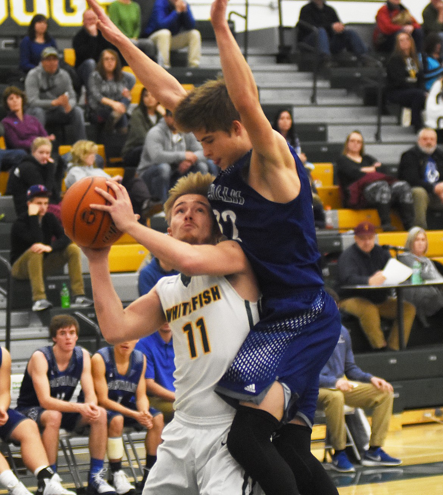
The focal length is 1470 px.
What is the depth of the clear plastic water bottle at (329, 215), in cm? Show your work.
Endpoints: (328, 205), (329, 229)
Physical size ~ 25.3 cm
Size in pixels = sqrt((329 - 328)**2 + (229 - 205)**2) = 24 px
Distance from the camera = focal length * physical size / size in pixels = 1470 * 25.3 / 24 = 1549.6 cm
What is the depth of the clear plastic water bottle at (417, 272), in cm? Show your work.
Endpoints: (416, 259), (418, 284)
Physical size ~ 22.4 cm
Size in pixels = sqrt((418 - 416)**2 + (284 - 259)**2) = 25 px
Distance from the camera = focal length * physical size / size in pixels = 1470 * 22.4 / 25 = 1317.1 cm
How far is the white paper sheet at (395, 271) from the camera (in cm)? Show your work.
Endpoints: (382, 271), (412, 271)
Physical size ~ 26.3 cm
Size in pixels = 412 - 382 = 30 px
Distance from the camera = focal length * physical size / size in pixels = 1470 * 26.3 / 30 = 1288.7 cm
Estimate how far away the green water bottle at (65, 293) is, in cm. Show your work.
Endpoints: (64, 282), (66, 308)
Physical size ~ 21.4 cm
Size in pixels = sqrt((66 - 64)**2 + (308 - 282)**2) = 26 px
Distance from the camera = focal length * physical size / size in pixels = 1470 * 21.4 / 26 = 1209.9 cm
